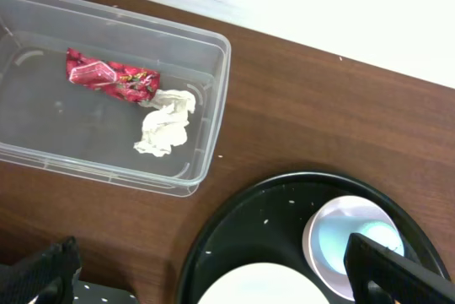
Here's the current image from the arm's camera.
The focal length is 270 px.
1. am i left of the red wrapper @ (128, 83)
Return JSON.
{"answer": false}
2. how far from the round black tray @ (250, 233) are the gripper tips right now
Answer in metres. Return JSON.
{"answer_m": 0.283}
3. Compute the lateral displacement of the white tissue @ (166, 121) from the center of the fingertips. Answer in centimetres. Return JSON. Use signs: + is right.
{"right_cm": -6.5}
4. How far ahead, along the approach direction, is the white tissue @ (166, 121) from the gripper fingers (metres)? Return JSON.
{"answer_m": 0.274}
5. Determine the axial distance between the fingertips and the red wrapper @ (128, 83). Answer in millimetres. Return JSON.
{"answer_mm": 314}
